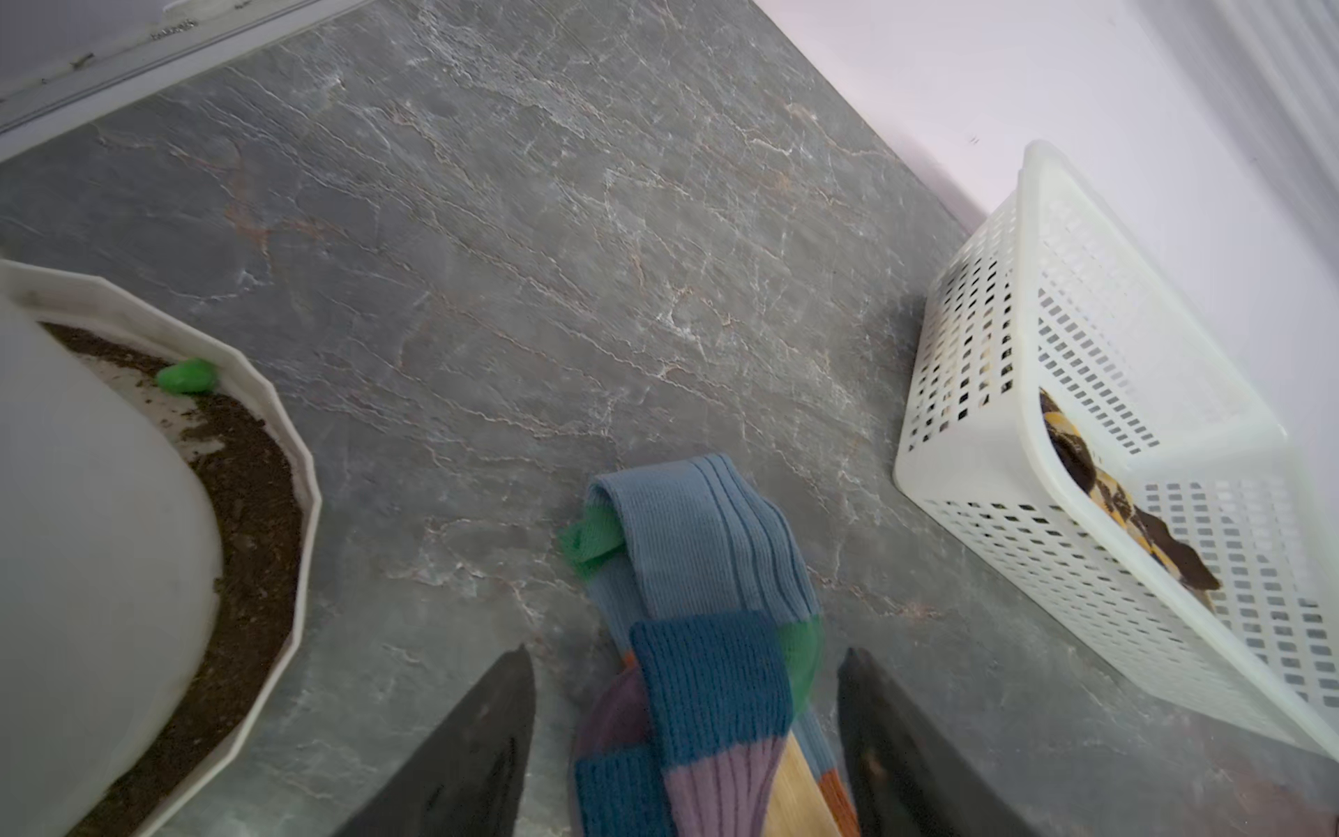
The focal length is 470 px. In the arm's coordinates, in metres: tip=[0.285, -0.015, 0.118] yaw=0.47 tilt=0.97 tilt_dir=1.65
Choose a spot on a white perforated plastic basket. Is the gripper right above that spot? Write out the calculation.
White perforated plastic basket: pixel (1053, 309)
Going straight down, the gripper lands at: (542, 653)
Error right in the picture ≈ 0.366 m
Error up in the picture ≈ 0.226 m
Picture right, in the arm's axes = (cos(yaw), sin(yaw)) = (cos(0.47), sin(0.47)) = (0.892, 0.453)
Picture up, in the arm's axes = (-sin(yaw), cos(yaw)) = (-0.453, 0.892)
Move = error right × picture right + error up × picture up = 0.366 × (0.892, 0.453) + 0.226 × (-0.453, 0.892) = (0.224, 0.367) m
Target = tip + move = (0.285, -0.015) + (0.224, 0.367) = (0.509, 0.352) m
Length of the move = √(0.224² + 0.367²) = 0.430 m
Lined up (within 0.02 m)? 0.430 ≥ 0.02, so no
